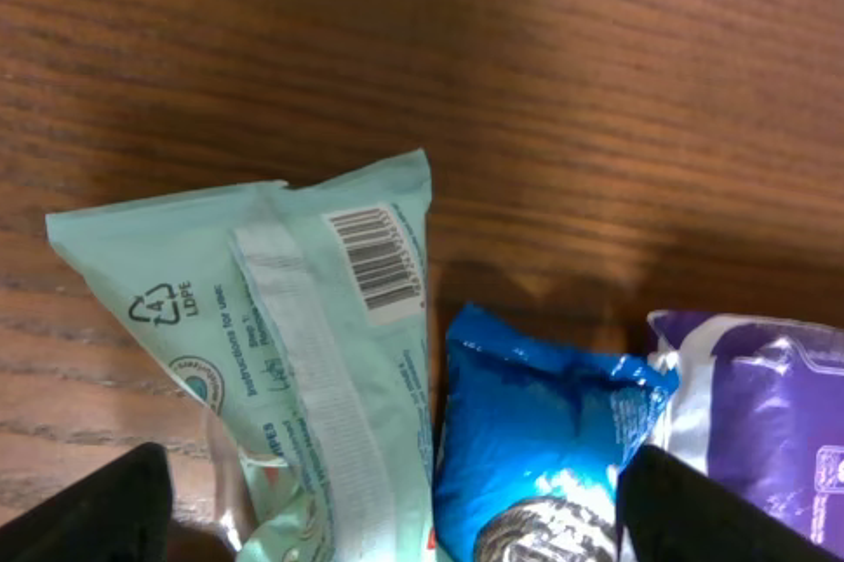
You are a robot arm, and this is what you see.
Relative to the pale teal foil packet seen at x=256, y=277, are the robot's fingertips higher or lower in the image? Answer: In the image, the robot's fingertips appear lower than the pale teal foil packet seen at x=256, y=277.
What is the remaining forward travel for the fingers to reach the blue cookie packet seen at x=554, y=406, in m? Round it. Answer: 0.04 m forward.
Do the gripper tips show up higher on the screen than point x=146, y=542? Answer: Yes.
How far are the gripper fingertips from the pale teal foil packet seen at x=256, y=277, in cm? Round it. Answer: About 4 cm straight-line.
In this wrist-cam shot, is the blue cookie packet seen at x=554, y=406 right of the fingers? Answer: Yes
